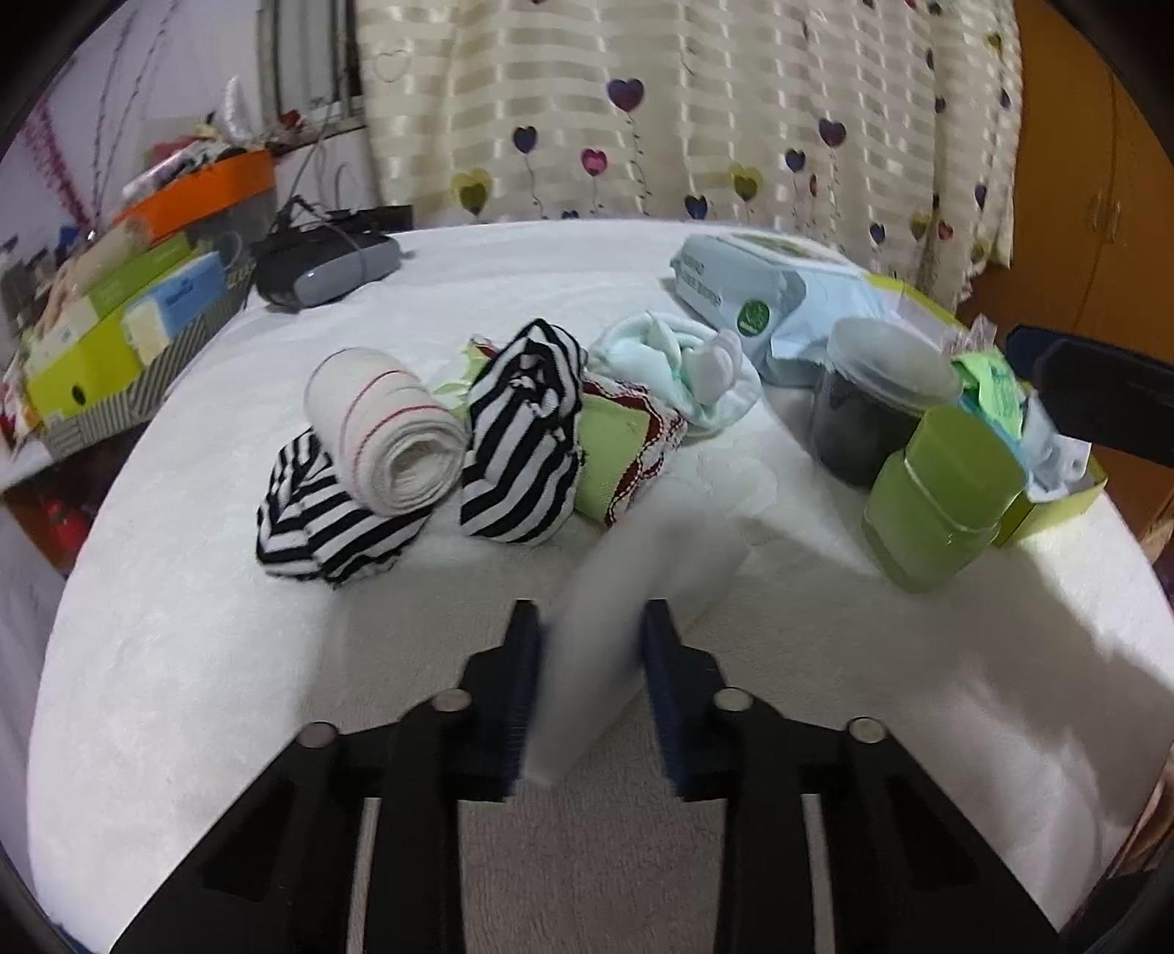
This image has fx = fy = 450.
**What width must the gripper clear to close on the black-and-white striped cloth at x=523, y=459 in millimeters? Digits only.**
34

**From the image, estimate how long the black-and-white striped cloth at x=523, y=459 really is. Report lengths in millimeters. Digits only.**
74

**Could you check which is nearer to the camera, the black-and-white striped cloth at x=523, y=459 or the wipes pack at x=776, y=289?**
black-and-white striped cloth

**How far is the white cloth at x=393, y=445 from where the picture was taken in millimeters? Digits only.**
135

